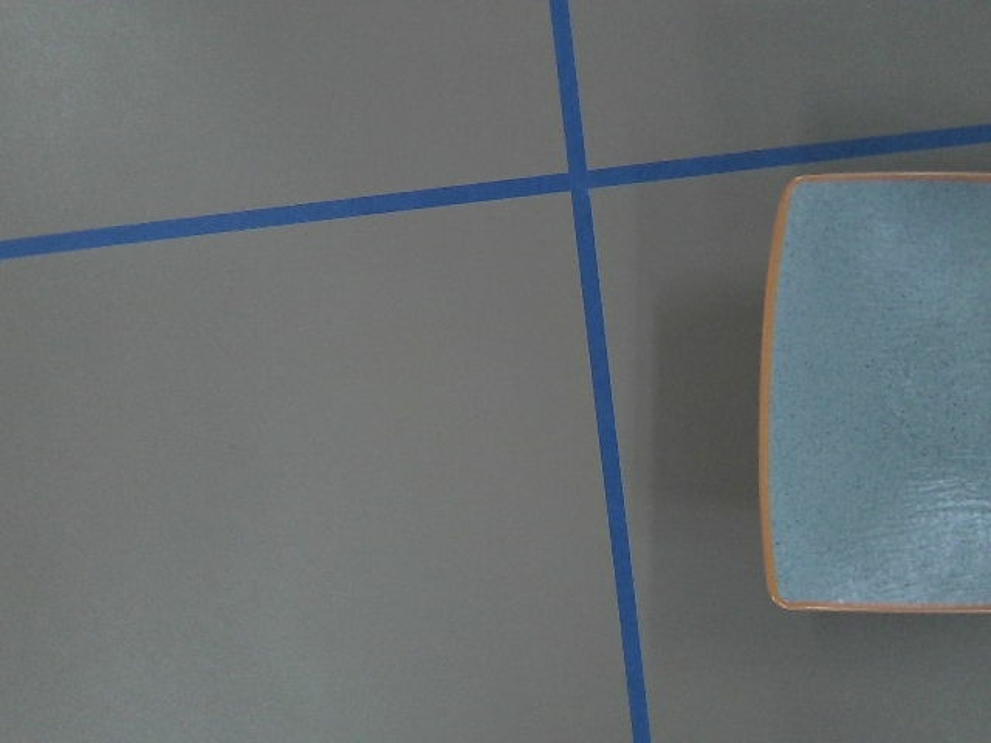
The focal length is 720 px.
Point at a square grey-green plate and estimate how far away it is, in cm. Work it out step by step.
Location: (875, 375)
Edge pixels: (875, 174), (875, 610)
Size in pixels = 610 - 174 = 436 px
Actual size: about 20.8 cm
Depth = focal length * actual size / size in pixels = 720 * 20.8 / 436 = 34.3 cm
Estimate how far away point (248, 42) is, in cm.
38.8
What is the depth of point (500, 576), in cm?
40.9
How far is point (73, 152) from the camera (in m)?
0.391
